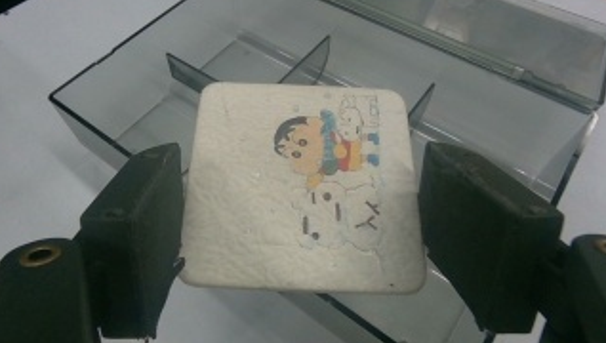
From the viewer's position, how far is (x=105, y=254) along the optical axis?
63 millimetres

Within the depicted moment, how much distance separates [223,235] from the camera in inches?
3.47

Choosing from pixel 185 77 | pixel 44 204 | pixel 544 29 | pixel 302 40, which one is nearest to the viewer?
pixel 44 204

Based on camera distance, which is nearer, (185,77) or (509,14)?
(185,77)

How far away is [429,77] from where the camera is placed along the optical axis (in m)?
0.199

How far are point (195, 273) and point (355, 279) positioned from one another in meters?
0.033

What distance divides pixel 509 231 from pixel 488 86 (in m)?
0.132

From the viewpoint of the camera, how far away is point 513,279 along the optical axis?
0.238ft

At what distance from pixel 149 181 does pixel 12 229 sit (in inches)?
5.84

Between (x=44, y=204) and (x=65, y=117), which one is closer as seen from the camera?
(x=65, y=117)

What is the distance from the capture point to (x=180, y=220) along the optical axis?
0.087m

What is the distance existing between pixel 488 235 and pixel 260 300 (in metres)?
0.111

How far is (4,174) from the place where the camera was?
0.194 metres

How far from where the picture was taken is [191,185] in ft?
0.305

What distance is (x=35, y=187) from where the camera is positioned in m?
0.190

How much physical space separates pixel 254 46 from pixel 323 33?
4.6cm

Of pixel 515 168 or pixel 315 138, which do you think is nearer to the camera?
pixel 315 138

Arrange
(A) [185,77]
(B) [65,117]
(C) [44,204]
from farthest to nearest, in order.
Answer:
(A) [185,77]
(C) [44,204]
(B) [65,117]

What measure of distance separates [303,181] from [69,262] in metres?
0.050

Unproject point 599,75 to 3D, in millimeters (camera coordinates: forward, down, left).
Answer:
(211, -46, -143)

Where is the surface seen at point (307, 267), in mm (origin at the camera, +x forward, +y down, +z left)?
(87, 20, -1)

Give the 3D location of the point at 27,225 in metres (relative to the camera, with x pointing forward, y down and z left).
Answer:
(0.178, 0.025, 0.125)

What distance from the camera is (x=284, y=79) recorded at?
197mm
